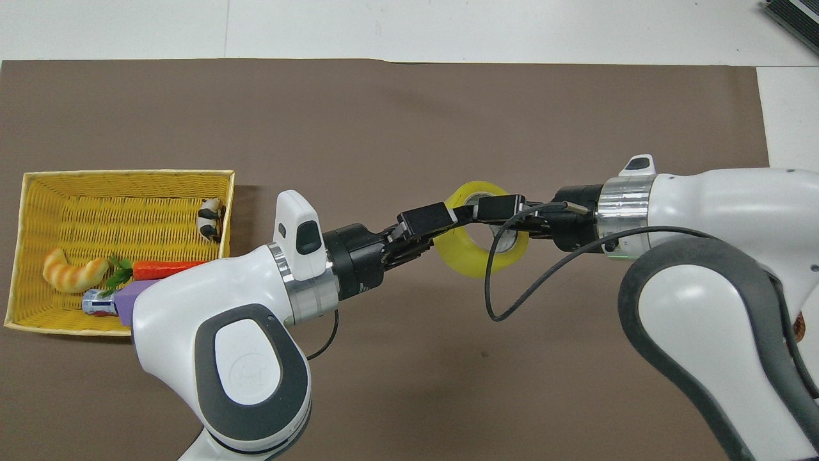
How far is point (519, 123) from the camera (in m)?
0.92
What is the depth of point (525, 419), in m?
0.83
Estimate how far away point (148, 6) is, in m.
0.95
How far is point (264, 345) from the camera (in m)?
0.37
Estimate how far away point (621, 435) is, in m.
0.83
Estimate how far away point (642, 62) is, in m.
0.94
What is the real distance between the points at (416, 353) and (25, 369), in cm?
73.7
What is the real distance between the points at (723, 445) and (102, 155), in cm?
107.5
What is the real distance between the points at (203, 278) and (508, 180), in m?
0.65
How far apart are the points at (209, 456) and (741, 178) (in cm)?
54.8
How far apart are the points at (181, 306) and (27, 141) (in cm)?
81.9
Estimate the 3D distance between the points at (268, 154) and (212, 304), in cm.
56.5
